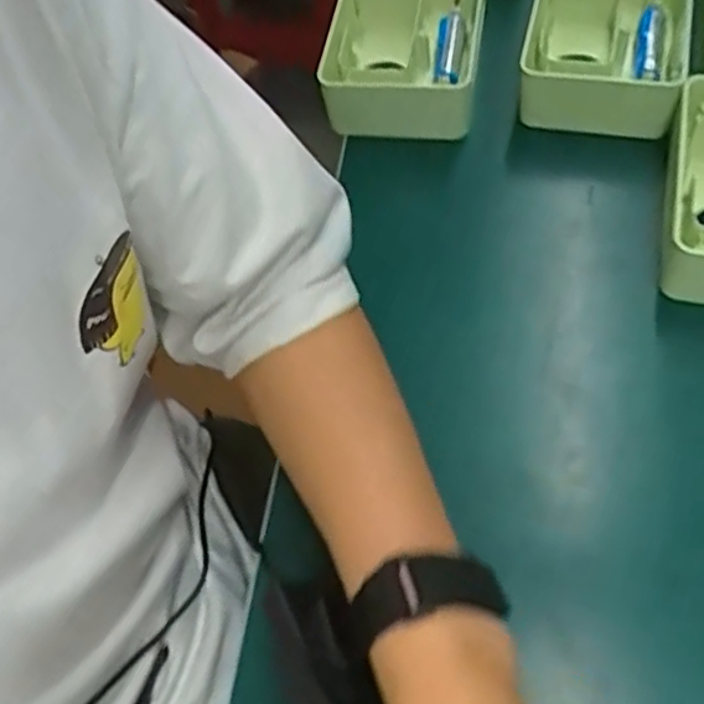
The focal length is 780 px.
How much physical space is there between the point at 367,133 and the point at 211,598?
0.328m

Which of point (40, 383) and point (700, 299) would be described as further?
point (700, 299)

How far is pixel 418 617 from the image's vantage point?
296mm

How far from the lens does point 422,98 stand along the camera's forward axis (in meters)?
0.520

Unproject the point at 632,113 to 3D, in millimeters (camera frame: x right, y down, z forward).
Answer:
(176, -150, 485)

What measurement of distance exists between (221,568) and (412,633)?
0.227 metres

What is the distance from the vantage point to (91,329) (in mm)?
308

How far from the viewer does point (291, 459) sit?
0.385 m

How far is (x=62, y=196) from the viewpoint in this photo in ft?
0.911

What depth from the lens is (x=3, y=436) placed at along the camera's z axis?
269mm

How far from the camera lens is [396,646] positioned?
11.52 inches

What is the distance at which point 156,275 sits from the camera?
1.196 ft

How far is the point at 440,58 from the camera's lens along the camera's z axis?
22.67 inches

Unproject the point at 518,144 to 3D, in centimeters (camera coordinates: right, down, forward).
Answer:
(12.6, -15.7, 58.7)

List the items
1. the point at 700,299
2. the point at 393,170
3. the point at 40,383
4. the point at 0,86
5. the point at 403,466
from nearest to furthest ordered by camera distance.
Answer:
the point at 0,86
the point at 40,383
the point at 403,466
the point at 700,299
the point at 393,170

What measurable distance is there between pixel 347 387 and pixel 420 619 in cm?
11.9

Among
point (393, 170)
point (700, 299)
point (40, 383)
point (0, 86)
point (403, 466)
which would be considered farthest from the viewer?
point (393, 170)

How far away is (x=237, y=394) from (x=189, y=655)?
0.798 ft

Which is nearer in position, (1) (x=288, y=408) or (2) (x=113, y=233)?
(2) (x=113, y=233)

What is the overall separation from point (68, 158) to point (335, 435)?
0.547ft

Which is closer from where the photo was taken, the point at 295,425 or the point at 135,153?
the point at 135,153

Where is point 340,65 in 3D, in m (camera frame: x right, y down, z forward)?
(-0.009, -0.207, 0.561)

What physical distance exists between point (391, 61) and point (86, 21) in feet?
1.136
